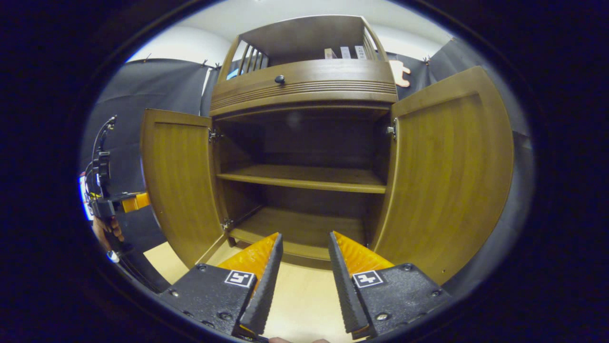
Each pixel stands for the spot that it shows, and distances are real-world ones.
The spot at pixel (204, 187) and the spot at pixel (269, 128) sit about 40.6 cm from each other.
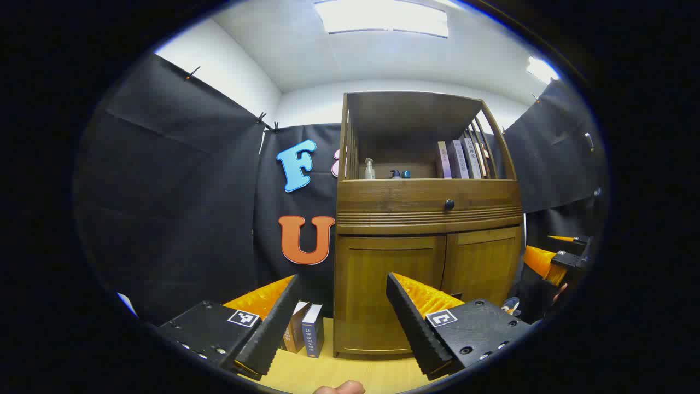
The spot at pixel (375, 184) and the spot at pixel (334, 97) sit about 190.0 cm from each other.
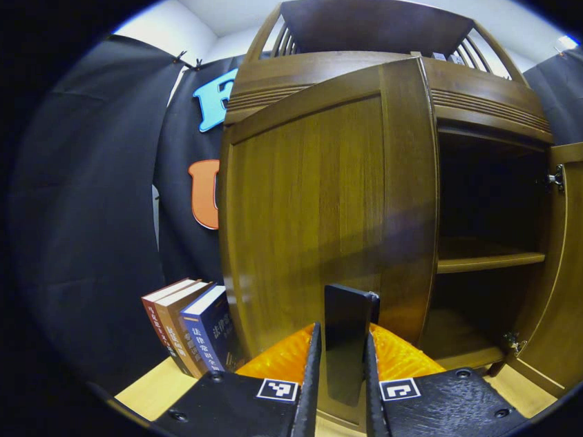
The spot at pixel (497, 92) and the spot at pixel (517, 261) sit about 33.3 cm from each other.
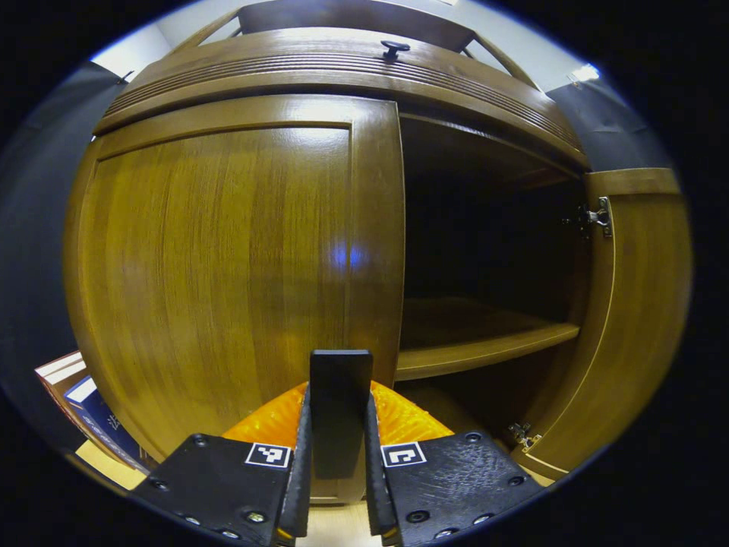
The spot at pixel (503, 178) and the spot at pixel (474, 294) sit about 26.7 cm from each other.
